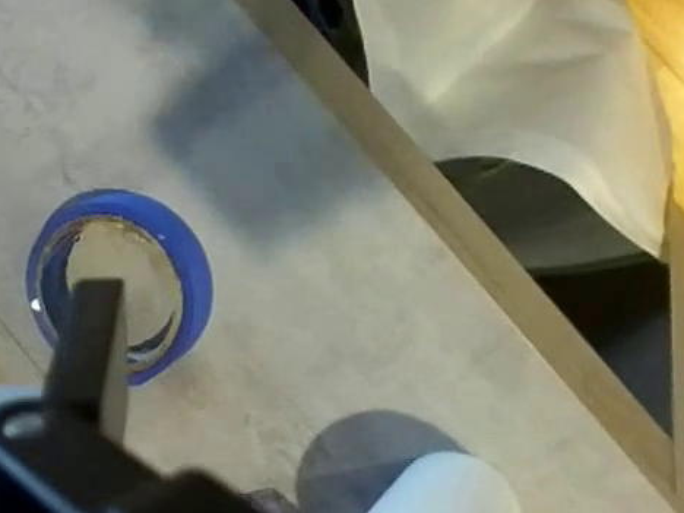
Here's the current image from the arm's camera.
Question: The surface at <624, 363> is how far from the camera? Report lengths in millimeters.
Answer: Depth: 724 mm.

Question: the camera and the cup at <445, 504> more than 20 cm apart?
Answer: Yep.

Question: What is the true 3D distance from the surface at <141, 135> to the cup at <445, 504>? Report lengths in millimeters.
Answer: The distance is about 226 mm.

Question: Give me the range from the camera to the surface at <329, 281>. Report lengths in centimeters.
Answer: It's about 51.7 cm away.

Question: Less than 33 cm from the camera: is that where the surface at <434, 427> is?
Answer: Nope.

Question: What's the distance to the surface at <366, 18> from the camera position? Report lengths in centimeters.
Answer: Approximately 81.8 cm.

